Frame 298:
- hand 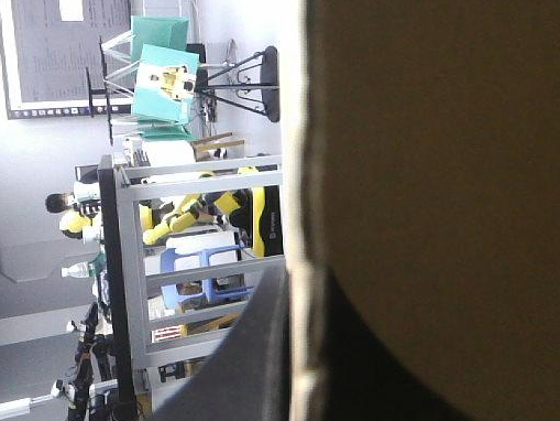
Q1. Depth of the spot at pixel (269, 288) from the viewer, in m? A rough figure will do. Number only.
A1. 0.1

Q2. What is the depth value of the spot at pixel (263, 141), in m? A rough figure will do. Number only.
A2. 3.8

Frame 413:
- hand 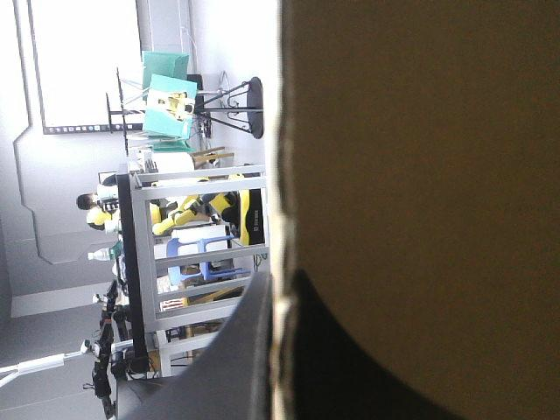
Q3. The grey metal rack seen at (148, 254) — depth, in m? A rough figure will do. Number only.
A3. 1.7

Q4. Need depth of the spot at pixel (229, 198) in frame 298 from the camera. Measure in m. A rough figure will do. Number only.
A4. 3.4

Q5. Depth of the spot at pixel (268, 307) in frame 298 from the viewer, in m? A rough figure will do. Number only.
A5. 0.1

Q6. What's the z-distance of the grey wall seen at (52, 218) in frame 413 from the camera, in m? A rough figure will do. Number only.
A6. 4.8

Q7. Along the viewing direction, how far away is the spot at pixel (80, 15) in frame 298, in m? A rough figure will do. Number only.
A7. 4.8

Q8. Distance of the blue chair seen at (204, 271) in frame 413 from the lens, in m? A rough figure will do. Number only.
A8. 4.0

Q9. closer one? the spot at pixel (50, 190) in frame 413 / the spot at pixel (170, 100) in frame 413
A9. spot at pixel (170, 100) in frame 413

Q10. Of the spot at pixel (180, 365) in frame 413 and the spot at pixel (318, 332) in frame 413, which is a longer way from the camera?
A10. spot at pixel (180, 365) in frame 413

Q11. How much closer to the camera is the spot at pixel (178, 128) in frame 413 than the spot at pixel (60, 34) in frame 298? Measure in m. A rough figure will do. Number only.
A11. 1.8

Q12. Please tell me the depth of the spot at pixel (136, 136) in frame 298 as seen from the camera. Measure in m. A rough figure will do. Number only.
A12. 3.1

